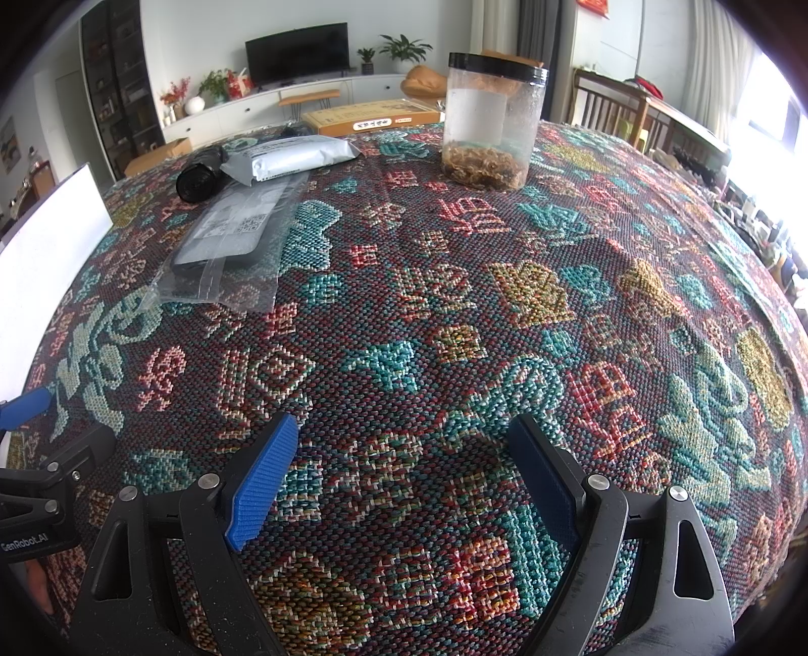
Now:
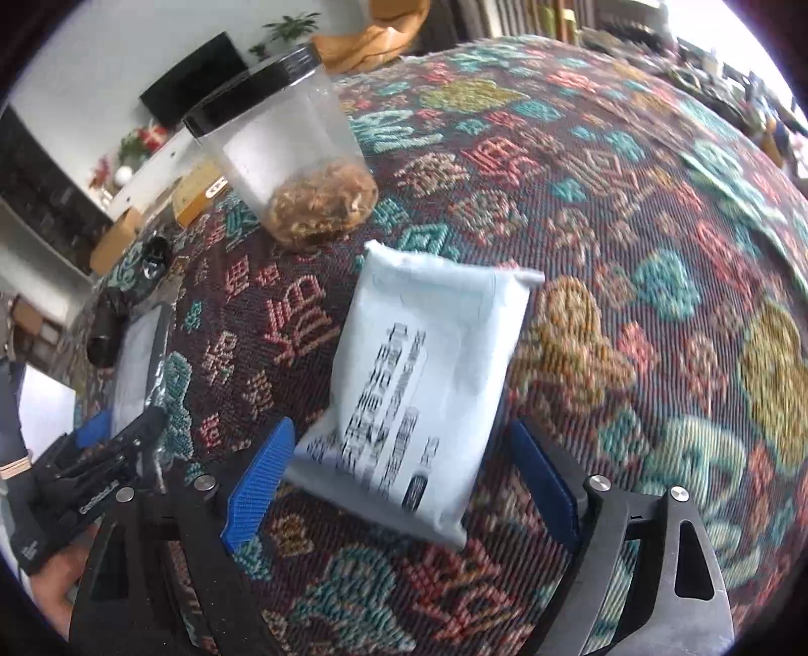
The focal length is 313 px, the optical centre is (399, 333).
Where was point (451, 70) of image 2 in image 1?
[562, 138]
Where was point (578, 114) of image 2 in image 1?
[648, 197]
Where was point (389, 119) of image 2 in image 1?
hidden
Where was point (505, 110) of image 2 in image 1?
[603, 175]
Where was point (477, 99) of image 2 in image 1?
[584, 162]
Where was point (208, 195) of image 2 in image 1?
[355, 127]
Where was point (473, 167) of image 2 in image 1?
[586, 194]
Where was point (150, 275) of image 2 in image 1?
hidden
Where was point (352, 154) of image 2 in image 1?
[536, 143]
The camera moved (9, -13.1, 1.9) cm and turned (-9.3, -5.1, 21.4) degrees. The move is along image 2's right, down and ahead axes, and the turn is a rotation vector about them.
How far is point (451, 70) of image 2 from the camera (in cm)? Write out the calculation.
Same point in image 1: (562, 138)
Lens distortion: too large to triangulate
Depth: about 30.0 cm
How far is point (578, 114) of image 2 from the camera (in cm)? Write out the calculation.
Same point in image 1: (648, 197)
Lens distortion: too large to triangulate
Depth: about 19.9 cm
